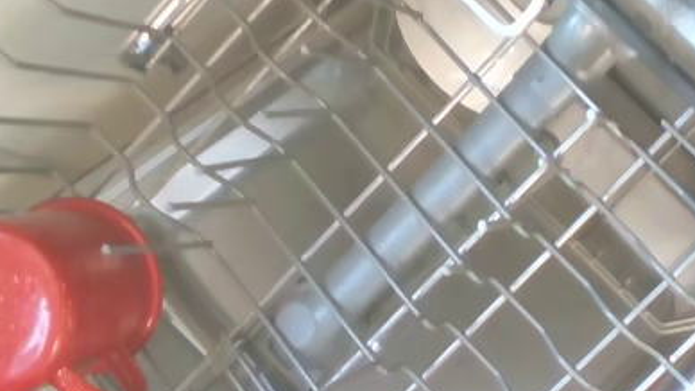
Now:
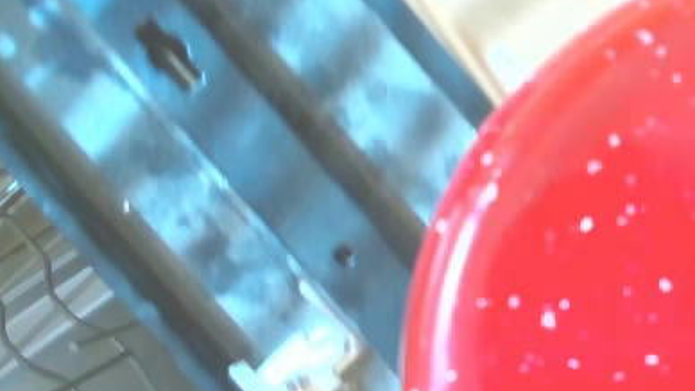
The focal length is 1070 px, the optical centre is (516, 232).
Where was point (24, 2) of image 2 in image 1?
out of view
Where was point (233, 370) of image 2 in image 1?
out of view
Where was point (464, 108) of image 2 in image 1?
out of view
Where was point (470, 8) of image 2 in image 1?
out of view
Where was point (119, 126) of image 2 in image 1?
out of view
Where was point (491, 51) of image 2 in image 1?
out of view
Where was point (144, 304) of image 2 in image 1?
out of view
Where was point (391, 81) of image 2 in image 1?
out of view
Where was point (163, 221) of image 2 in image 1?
out of view
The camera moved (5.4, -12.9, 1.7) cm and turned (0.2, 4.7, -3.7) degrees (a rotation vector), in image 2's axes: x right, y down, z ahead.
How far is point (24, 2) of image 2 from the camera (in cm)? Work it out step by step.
In image 1: out of view, so can't triangulate
Depth ≈ 28.6 cm
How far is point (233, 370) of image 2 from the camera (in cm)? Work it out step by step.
In image 1: out of view, so can't triangulate
Depth ≈ 28.0 cm
